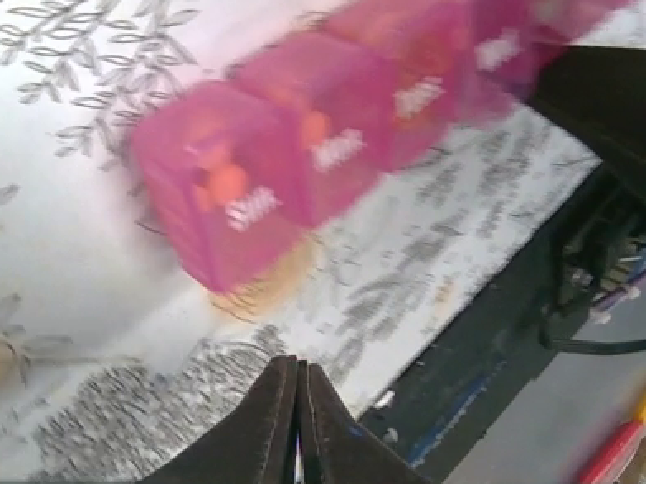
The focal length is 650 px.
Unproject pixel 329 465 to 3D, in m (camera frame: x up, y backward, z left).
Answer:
(-0.029, -0.083, -0.001)

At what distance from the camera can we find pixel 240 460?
84mm

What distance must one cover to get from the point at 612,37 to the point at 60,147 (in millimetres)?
243

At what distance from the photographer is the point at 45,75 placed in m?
0.122

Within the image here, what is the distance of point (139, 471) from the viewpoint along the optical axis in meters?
0.183

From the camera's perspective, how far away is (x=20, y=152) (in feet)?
0.408

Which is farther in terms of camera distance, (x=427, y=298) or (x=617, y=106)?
(x=427, y=298)

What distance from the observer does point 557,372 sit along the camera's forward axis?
0.443 metres

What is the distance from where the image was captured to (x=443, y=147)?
0.228m

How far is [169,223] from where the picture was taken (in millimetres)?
144

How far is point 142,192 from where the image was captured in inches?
5.81

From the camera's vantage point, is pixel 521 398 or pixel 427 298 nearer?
pixel 427 298

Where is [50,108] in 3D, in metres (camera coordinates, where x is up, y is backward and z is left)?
(0.026, -0.125, 0.053)

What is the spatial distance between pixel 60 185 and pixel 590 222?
28.7 centimetres

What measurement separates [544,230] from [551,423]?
234 millimetres

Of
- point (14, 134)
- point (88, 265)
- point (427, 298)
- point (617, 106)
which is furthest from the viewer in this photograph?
point (427, 298)

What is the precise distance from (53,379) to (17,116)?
0.207 ft

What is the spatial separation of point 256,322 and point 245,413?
0.297 feet

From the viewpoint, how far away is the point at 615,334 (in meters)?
0.508

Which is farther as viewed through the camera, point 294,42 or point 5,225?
point 294,42

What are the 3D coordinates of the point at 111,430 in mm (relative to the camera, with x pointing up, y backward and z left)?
(-51, -169, 57)

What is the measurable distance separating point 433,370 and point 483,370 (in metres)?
0.054

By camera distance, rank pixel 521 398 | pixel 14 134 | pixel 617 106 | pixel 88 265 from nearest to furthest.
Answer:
pixel 14 134, pixel 88 265, pixel 617 106, pixel 521 398
